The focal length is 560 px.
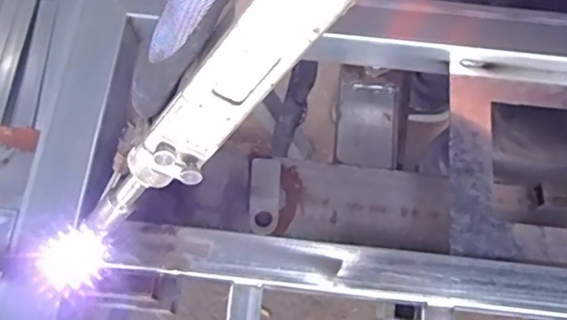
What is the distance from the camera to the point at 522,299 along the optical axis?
1.143 ft

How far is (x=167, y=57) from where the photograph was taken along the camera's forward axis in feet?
0.82

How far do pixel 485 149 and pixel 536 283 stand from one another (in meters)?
0.10

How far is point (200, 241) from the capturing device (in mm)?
355

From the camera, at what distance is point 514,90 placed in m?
0.41

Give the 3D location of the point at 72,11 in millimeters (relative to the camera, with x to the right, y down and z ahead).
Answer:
(-492, -345, 1290)

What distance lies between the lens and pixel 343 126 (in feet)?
1.53

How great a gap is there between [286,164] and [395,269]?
13.0 cm

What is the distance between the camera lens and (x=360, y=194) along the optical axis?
1.438 feet

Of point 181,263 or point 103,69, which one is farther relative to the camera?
point 103,69

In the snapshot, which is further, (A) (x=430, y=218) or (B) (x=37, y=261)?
(A) (x=430, y=218)

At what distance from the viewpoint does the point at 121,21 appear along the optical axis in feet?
1.34

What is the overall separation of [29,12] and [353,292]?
120.6cm

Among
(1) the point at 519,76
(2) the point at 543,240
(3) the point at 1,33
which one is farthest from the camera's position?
(3) the point at 1,33

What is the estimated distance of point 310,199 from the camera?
0.43 metres

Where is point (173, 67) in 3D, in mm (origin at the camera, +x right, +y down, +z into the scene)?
(-50, -42, 254)

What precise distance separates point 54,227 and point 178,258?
0.08 metres

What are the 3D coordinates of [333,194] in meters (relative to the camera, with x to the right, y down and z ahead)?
(0.039, 0.027, 0.437)

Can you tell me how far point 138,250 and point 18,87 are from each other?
102.0cm

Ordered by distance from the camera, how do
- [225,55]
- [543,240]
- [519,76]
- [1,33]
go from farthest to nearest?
[1,33], [519,76], [543,240], [225,55]

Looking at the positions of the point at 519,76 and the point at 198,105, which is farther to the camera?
the point at 519,76

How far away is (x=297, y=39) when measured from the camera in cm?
23.3

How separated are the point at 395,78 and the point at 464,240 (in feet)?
0.53
